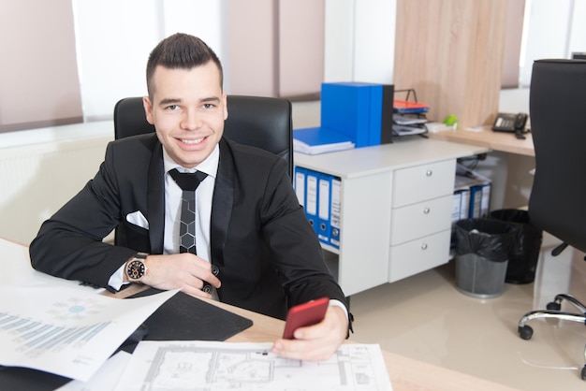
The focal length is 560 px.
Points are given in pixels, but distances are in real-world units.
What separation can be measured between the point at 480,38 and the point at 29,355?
9.02ft

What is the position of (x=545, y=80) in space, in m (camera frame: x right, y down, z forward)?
(0.97, -0.44, 2.15)

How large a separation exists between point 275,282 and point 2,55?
1622 millimetres

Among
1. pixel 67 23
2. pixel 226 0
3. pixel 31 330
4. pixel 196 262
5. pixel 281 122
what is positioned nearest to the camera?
pixel 31 330

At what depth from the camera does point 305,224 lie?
1.31 m

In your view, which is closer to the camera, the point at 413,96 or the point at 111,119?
the point at 111,119

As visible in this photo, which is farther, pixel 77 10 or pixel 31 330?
pixel 77 10

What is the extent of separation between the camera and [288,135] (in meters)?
1.58

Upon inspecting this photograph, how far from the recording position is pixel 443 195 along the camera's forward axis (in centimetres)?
273

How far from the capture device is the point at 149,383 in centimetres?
83

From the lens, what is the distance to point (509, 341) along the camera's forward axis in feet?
7.96

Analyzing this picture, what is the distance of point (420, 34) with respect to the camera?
10.4 ft

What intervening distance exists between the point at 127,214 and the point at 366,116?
1.60 m

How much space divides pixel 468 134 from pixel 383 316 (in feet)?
3.56

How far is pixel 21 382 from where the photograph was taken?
843 mm

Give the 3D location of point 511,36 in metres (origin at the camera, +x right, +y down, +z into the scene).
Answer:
(1.77, -1.29, 4.53)

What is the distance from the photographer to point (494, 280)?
2.79m

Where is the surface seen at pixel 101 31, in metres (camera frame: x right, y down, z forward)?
(-0.87, -0.75, 2.56)

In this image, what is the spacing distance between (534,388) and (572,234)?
60 cm

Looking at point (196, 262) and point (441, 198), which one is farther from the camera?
point (441, 198)

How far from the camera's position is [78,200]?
1.41m

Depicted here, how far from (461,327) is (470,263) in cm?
38

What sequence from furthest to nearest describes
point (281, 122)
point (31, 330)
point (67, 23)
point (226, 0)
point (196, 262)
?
point (226, 0), point (67, 23), point (281, 122), point (196, 262), point (31, 330)
